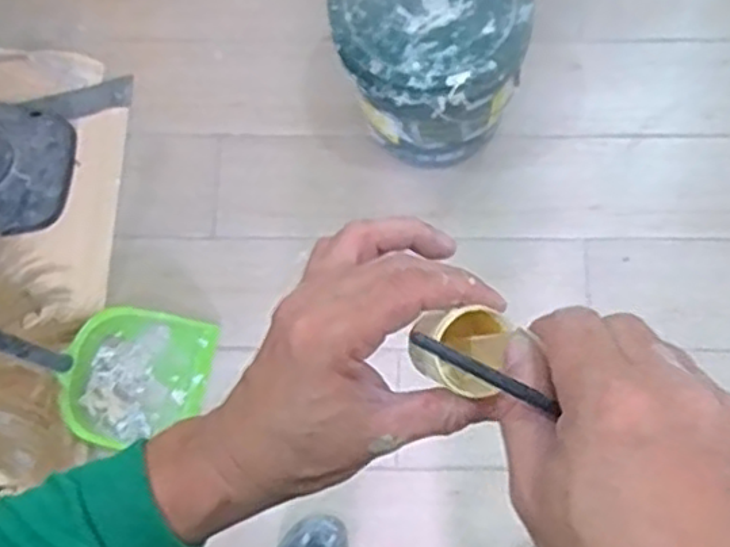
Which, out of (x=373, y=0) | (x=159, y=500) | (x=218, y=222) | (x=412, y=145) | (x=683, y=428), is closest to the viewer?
(x=683, y=428)

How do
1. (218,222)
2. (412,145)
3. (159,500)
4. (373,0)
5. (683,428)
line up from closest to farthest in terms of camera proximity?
(683,428)
(159,500)
(373,0)
(412,145)
(218,222)

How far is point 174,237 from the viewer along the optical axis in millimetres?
1546

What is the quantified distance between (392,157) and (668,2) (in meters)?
0.64

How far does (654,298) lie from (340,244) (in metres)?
1.14

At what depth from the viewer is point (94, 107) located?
1.57m

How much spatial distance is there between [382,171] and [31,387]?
70.4 centimetres

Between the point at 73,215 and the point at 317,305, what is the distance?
1288 millimetres

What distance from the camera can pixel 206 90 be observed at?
5.189ft

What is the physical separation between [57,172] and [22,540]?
50.83 inches

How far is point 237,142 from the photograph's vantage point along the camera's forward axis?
1560 mm

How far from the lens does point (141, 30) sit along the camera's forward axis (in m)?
1.59

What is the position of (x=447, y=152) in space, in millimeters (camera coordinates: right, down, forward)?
(147, -213, 1433)

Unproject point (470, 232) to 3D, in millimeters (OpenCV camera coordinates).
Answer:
(192, -74, 1459)

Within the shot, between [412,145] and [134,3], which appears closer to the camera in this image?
[412,145]

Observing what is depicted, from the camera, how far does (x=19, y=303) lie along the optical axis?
148.8cm

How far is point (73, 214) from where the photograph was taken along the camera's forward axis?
153.8cm

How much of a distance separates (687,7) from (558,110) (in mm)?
357

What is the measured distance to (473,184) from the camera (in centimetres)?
148.0

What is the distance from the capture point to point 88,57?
1.58m

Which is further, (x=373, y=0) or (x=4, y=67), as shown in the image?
(x=4, y=67)

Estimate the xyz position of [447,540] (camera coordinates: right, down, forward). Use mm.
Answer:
(137, 441, 1326)

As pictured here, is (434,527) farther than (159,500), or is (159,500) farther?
(434,527)
